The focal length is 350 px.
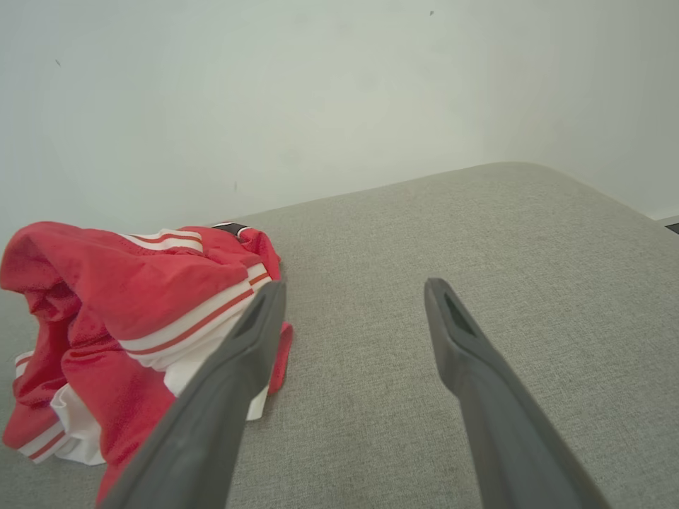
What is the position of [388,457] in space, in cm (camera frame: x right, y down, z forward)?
(2.7, 11.4, 18.3)

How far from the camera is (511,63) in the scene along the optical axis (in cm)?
58.7

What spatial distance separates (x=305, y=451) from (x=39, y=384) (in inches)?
6.75

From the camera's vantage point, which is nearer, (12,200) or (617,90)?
(617,90)

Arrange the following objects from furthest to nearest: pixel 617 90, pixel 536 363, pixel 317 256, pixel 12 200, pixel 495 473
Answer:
pixel 12 200 → pixel 617 90 → pixel 317 256 → pixel 536 363 → pixel 495 473

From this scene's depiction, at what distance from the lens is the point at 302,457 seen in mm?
194

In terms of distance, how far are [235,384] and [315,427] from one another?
151mm

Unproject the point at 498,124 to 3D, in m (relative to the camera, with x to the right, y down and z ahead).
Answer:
(0.293, -0.240, 0.632)

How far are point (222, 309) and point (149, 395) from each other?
0.223 feet

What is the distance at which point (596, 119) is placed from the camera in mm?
625

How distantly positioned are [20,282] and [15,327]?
0.741 ft

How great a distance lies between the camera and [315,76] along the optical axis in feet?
1.946

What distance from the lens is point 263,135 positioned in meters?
0.634

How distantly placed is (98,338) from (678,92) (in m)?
0.948

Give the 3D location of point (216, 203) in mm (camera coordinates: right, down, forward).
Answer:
(-232, -97, 688)

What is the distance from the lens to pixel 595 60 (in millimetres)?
580

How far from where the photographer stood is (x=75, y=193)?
0.667m

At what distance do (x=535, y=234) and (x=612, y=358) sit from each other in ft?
0.483

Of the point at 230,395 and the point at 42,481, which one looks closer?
the point at 230,395

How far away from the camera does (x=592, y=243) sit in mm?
291

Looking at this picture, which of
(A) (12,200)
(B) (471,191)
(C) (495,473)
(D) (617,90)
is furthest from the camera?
(A) (12,200)

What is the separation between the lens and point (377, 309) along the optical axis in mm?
271

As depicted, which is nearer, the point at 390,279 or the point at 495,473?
the point at 495,473
